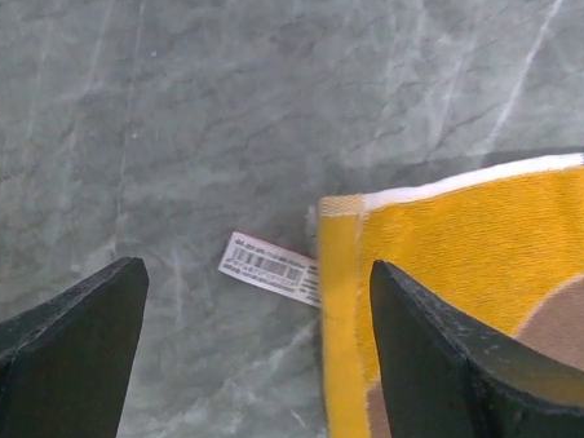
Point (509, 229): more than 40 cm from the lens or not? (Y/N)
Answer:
N
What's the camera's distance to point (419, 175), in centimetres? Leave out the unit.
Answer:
22
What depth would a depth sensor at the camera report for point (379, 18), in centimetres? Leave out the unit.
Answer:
21
